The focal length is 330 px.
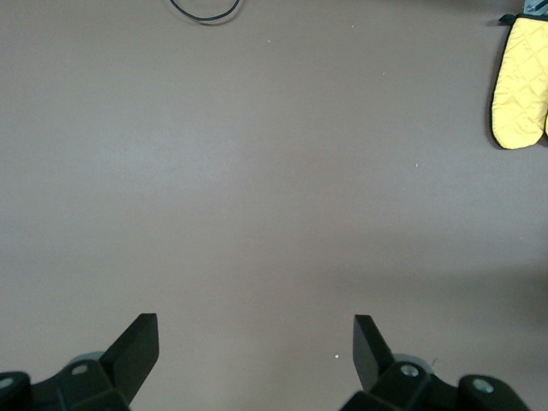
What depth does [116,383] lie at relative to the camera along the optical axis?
0.115 m

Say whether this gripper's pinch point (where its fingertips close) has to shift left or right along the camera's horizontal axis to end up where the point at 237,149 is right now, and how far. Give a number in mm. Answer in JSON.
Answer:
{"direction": "left", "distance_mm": 62}

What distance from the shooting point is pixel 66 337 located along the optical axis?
25.24 inches

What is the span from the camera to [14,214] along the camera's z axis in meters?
0.630

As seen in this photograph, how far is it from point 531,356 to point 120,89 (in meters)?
0.930

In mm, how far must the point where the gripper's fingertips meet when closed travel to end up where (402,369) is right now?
78

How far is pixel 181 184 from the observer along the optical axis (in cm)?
62.3

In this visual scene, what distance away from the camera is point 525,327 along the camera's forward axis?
2.062 ft

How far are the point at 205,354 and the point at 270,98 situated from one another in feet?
1.642

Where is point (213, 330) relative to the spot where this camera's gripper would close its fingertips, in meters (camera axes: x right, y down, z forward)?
(-0.111, 0.170, 0.472)

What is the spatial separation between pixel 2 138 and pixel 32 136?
0.057m

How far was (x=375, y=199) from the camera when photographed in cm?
62.0

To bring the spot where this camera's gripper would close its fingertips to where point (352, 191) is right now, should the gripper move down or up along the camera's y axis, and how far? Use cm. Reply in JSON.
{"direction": "up", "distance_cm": 9.5}

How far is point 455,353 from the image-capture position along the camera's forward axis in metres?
0.633

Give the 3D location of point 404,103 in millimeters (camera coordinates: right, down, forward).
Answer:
(237, -196, 611)

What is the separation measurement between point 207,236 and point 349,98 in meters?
0.369

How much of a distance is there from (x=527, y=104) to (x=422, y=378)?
68.9cm

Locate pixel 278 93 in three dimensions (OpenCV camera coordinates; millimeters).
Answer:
(4, -213, 612)

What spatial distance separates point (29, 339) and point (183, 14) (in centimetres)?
68.8

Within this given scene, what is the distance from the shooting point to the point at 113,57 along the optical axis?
61.3 centimetres

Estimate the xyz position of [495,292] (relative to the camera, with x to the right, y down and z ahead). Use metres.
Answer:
(0.416, 0.158, 0.626)

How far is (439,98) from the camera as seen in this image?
0.610 m
